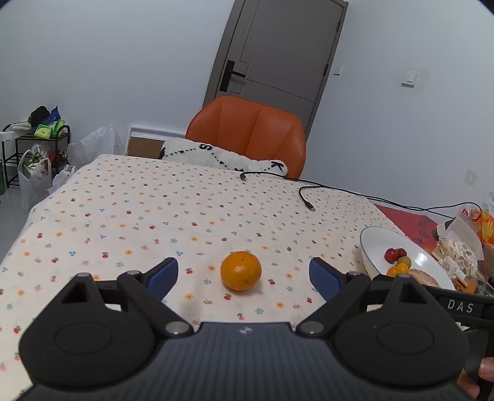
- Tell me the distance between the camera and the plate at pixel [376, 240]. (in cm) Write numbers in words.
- Thirty-four centimetres.
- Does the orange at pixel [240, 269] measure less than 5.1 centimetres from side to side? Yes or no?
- Yes.
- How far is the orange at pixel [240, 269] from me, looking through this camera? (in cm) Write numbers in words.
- Twenty centimetres.
